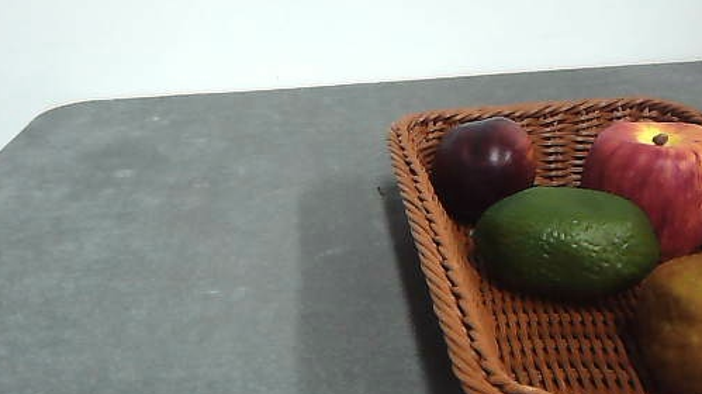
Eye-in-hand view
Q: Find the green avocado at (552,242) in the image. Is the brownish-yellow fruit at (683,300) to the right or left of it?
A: Right
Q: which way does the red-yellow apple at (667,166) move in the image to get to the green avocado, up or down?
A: Down
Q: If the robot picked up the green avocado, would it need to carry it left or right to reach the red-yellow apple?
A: Right
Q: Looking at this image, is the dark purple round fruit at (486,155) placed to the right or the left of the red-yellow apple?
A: Left
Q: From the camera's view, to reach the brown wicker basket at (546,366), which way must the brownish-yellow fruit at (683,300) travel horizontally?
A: Left
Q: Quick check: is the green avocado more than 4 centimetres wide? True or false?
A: True
